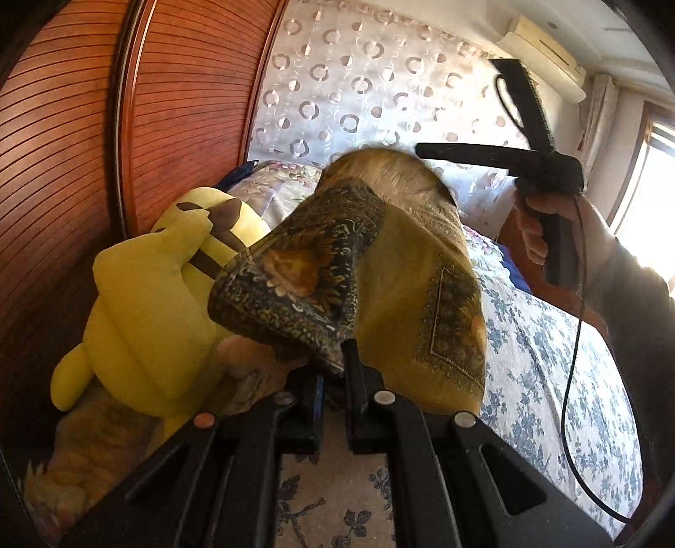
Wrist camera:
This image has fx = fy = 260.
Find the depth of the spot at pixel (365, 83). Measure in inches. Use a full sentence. The depth of the spot at pixel (365, 83) is 57.2 in.
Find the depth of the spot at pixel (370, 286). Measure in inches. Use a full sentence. The depth of the spot at pixel (370, 286) is 5.3 in.
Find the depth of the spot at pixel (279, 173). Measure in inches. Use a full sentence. The depth of the spot at pixel (279, 173) is 42.5 in.
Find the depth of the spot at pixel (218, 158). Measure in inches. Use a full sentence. The depth of the spot at pixel (218, 158) is 32.1 in.
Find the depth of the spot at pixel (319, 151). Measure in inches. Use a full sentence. The depth of the spot at pixel (319, 151) is 71.1 in.
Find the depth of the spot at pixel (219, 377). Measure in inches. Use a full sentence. The depth of the spot at pixel (219, 377) is 9.8 in.
